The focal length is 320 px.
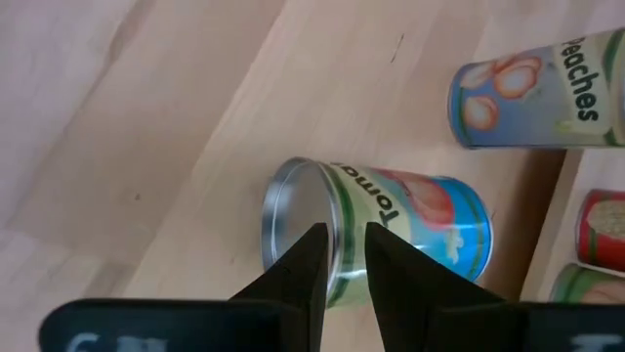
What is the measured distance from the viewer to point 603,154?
275 mm

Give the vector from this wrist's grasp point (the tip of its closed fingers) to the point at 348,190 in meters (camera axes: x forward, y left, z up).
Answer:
(0.012, -0.002, 0.015)

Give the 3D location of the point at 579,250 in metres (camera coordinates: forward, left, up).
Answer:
(0.258, -0.218, -0.059)

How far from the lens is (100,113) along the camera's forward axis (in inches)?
4.86

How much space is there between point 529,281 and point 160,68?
0.943ft

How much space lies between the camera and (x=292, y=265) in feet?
0.24

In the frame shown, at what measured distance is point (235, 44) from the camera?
14.9 cm

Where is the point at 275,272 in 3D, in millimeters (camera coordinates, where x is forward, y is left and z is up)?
(69, 9, -20)

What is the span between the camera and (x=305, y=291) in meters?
0.06

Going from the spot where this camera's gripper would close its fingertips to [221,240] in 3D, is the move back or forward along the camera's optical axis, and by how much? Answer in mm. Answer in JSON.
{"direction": "forward", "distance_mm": 43}

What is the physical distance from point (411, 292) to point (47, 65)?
0.470 feet

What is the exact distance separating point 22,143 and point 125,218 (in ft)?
0.14

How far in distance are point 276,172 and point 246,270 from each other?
0.170 feet

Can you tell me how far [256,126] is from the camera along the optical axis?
15.7 cm

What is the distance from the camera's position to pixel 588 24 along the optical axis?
34.0cm

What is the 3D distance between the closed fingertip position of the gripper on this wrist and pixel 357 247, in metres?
0.009

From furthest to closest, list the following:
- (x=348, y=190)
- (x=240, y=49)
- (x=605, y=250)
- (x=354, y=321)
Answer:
(x=605, y=250), (x=354, y=321), (x=240, y=49), (x=348, y=190)

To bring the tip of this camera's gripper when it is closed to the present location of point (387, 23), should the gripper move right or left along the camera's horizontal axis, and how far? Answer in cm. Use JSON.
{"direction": "right", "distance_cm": 3.5}

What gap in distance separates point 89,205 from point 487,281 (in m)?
0.30

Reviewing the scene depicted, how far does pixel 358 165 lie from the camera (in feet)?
0.63

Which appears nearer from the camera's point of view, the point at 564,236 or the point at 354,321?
the point at 354,321

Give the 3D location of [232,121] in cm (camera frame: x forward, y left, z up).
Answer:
(15.1, 3.9, 2.8)

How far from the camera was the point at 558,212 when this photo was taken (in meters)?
0.25

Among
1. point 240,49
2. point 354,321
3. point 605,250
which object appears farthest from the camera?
point 605,250

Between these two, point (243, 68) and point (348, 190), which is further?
point (243, 68)

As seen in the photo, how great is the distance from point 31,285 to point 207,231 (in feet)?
0.21

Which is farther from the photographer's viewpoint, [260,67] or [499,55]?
[499,55]
